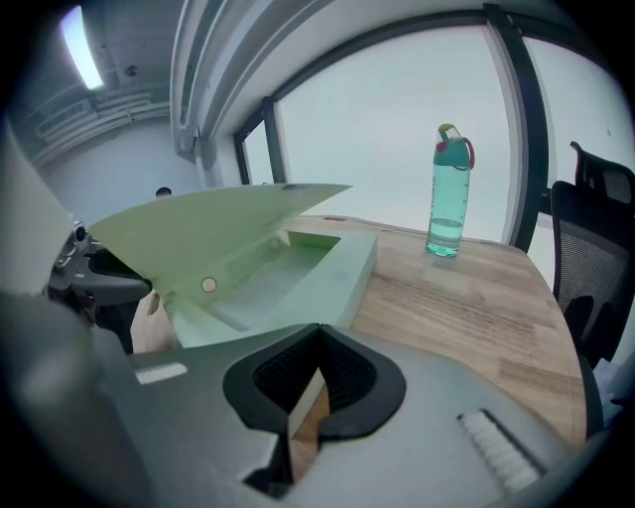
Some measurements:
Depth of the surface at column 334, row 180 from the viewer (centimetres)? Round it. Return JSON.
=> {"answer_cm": 99}
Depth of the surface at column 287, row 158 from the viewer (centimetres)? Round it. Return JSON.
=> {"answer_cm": 123}
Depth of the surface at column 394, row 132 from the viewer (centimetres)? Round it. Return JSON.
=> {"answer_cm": 60}
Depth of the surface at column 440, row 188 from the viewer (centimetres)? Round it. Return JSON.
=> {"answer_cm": 24}
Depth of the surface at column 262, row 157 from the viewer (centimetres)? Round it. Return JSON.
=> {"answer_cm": 143}
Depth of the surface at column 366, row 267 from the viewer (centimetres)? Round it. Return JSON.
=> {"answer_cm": 21}
